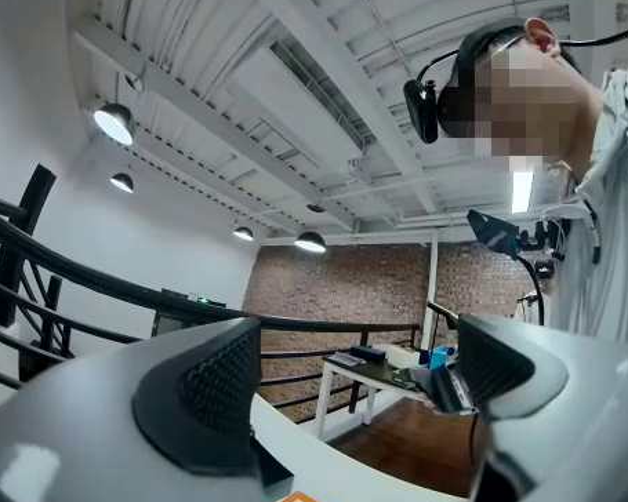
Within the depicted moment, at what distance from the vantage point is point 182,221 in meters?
5.591

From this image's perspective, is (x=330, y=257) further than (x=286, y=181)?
Yes

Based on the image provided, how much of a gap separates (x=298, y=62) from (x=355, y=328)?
8.141 feet

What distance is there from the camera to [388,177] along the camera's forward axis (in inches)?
110.97

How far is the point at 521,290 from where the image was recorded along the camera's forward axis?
85.05 inches

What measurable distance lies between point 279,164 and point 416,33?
2.600 m

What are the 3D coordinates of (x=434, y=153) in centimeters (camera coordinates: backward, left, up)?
(-213.0, -147.4, 120.2)

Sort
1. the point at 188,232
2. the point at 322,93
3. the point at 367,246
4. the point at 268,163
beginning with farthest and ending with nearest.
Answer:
the point at 188,232
the point at 367,246
the point at 268,163
the point at 322,93

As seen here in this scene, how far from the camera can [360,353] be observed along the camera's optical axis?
5.139 feet

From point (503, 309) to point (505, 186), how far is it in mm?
1843

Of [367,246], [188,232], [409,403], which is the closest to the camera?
[409,403]

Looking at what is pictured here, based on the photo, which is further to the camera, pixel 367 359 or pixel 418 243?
pixel 418 243

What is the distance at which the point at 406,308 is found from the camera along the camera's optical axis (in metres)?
3.433

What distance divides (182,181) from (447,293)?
6.822 meters

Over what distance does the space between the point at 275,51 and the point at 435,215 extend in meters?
3.065

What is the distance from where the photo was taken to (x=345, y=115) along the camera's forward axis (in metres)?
2.006

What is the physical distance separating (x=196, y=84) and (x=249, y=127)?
903mm

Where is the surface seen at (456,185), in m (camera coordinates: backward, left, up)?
(-2.525, -2.087, 0.943)

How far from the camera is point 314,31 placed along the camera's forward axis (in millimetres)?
971

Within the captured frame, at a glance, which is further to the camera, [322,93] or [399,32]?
[322,93]

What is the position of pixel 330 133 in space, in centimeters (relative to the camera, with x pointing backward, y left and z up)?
(-188.0, -13.7, 117.9)

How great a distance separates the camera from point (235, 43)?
1426mm

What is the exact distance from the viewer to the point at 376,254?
13.756 feet
